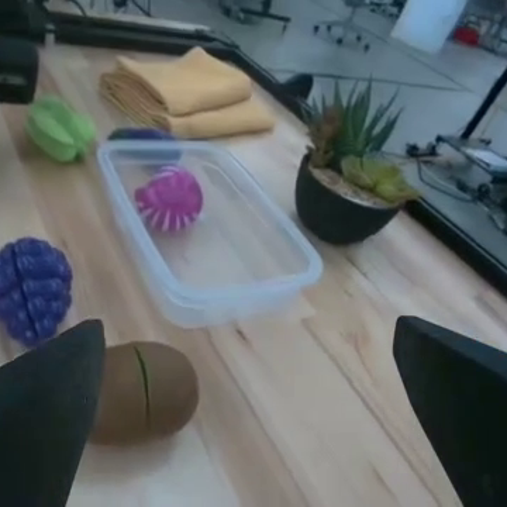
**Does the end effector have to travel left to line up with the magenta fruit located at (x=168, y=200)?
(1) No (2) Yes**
(2) Yes

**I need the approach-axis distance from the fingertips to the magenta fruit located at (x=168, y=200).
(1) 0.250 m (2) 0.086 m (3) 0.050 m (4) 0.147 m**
(1) 0.250 m

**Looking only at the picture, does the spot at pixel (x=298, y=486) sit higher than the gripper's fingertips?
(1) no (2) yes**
(1) no

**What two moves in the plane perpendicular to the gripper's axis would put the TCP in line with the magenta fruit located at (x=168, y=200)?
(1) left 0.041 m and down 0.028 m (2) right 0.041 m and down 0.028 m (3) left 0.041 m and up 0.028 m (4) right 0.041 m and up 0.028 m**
(1) left 0.041 m and down 0.028 m

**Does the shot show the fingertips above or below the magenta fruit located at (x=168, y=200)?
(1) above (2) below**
(2) below

